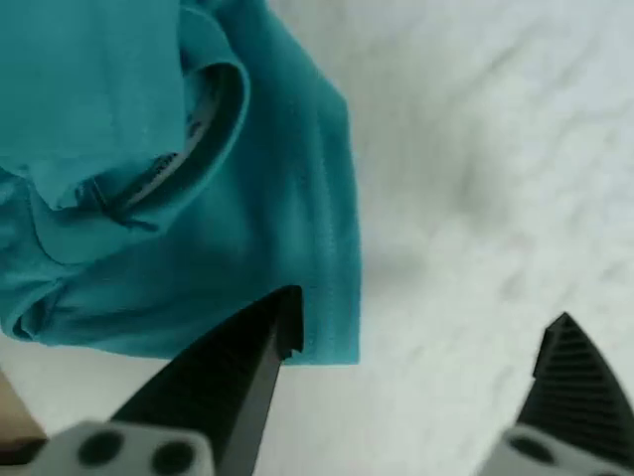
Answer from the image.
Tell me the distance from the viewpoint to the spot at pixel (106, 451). I'd estimate 7.2 cm.
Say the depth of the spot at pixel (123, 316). Looks like 14.2 cm.
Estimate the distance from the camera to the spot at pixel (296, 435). The camera is 17.2 cm from the spot at pixel (296, 435).
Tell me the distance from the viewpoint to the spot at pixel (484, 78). It's 15.3 cm away.
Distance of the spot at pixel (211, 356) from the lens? The depth is 10.3 cm.
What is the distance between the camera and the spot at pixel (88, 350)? It's roughly 16.7 cm from the lens.
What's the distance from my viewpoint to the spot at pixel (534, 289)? About 16.3 cm.
